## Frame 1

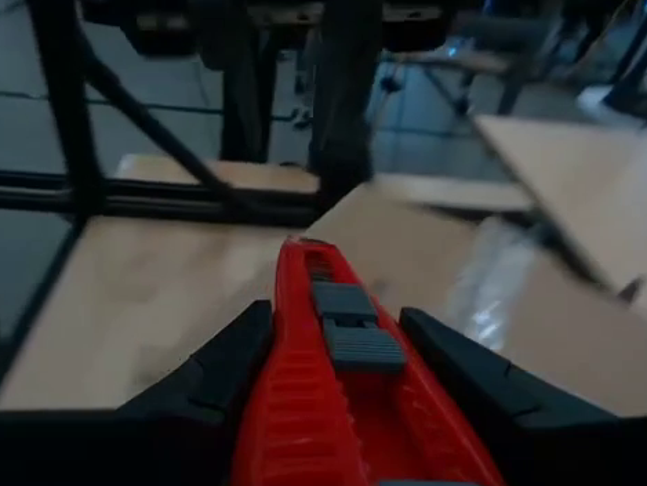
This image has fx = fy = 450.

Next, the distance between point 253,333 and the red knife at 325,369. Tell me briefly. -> About 18 mm.
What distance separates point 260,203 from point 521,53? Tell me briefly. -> Estimated: 2421 mm.
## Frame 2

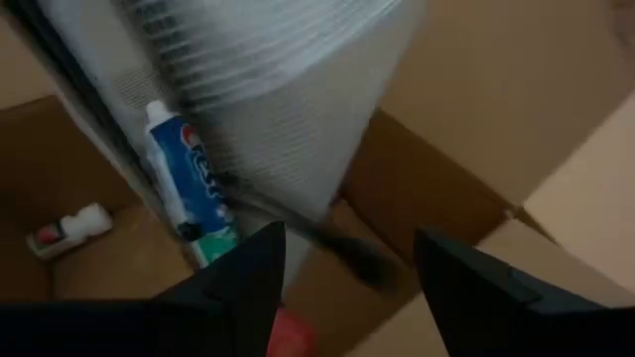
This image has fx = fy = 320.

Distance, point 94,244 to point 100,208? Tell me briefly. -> Just about 42 mm.
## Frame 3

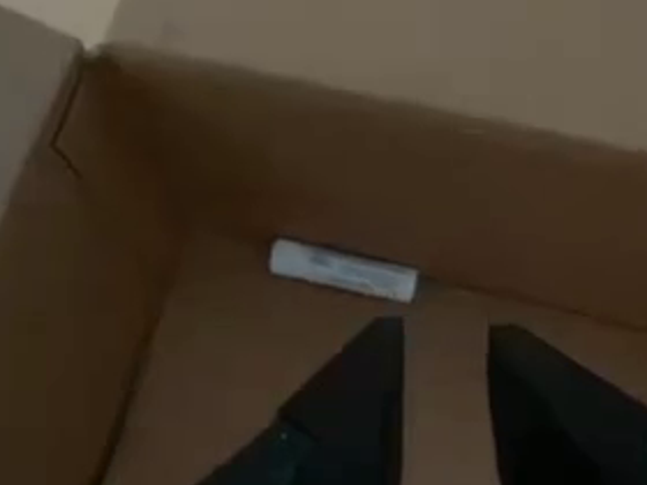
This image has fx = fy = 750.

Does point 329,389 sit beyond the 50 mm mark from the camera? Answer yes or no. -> Yes.
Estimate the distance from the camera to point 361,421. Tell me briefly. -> 73 mm or so.
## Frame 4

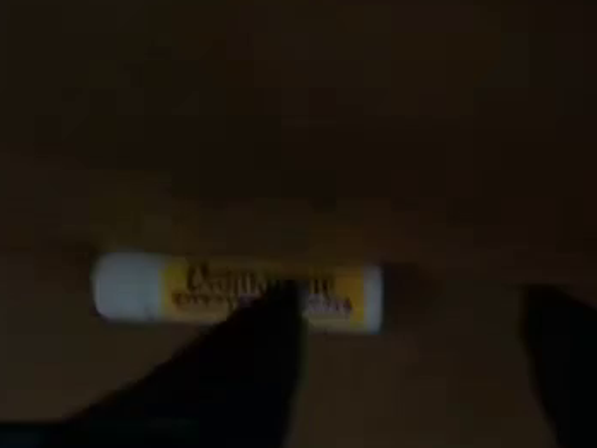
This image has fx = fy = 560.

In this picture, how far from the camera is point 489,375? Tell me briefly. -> 154 mm from the camera.
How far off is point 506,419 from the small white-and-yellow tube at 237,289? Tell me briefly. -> About 83 mm.
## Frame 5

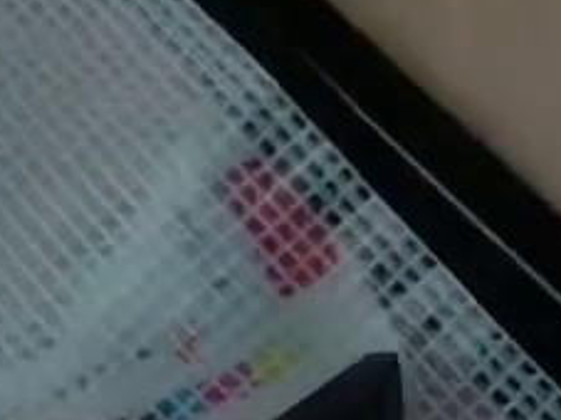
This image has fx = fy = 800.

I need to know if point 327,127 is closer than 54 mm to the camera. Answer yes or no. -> No.
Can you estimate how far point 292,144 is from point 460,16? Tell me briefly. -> 32 mm or so.
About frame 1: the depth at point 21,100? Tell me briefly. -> Somewhere near 2152 mm.
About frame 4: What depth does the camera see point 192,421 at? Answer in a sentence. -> It's roughly 64 mm from the lens.
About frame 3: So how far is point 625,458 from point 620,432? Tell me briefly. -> About 5 mm apart.
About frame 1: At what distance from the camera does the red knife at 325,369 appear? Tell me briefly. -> Roughly 75 mm from the viewpoint.
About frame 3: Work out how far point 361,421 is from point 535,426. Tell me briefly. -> Somewhere around 22 mm.
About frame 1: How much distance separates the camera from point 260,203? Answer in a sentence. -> It's about 693 mm away.
